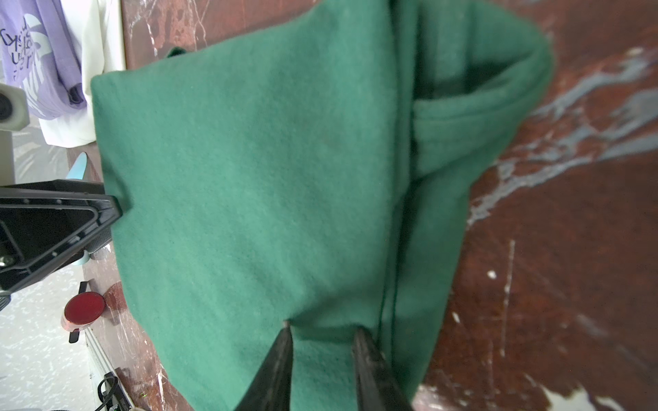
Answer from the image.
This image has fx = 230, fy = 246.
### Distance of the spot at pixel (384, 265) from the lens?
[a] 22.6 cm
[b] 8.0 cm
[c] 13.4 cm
b

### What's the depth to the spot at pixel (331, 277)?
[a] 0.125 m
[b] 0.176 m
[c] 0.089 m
c

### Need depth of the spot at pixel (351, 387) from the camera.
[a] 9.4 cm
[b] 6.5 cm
a

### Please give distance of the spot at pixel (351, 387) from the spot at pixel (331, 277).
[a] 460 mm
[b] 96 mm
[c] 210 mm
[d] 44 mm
d

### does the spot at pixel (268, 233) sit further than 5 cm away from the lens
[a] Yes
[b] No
a

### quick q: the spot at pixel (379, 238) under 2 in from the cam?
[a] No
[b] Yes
a

